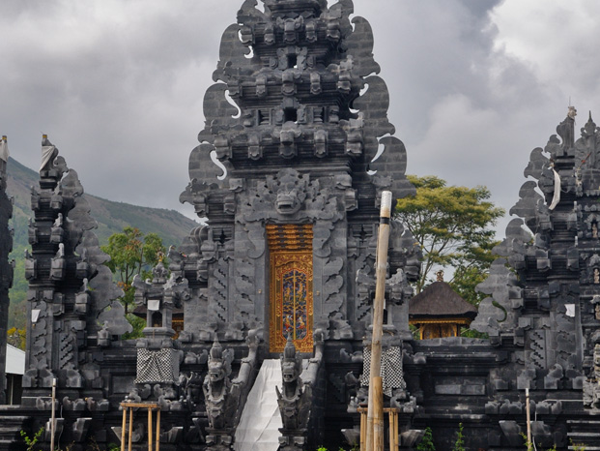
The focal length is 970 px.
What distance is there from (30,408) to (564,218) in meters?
13.8

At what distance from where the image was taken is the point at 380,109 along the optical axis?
86.7 feet

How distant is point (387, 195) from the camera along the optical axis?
10595 mm

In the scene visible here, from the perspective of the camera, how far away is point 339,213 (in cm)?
2488

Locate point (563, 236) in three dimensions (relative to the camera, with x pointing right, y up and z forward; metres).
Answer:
(6.41, -0.27, 24.05)

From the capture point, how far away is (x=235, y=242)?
25307 millimetres

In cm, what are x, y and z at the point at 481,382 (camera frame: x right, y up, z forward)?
(427, -369, 2324)

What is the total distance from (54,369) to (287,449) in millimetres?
7207

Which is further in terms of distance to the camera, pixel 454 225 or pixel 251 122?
pixel 454 225

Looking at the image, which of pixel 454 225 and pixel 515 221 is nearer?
pixel 515 221

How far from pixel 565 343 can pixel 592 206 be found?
11.2 ft

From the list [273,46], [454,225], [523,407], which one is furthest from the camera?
[454,225]

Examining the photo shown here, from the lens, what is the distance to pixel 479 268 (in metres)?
49.4

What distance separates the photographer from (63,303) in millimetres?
24559

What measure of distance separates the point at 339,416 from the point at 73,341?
22.7 ft

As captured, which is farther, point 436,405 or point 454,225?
point 454,225

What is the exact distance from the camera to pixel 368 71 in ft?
87.7

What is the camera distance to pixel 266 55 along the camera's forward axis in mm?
26952

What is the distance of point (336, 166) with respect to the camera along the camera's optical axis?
83.5ft

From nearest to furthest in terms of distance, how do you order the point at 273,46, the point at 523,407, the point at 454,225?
the point at 523,407
the point at 273,46
the point at 454,225

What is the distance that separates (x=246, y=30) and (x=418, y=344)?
9.86m

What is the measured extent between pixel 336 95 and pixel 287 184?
283cm

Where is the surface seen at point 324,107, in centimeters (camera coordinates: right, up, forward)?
(65, 316, 2621)
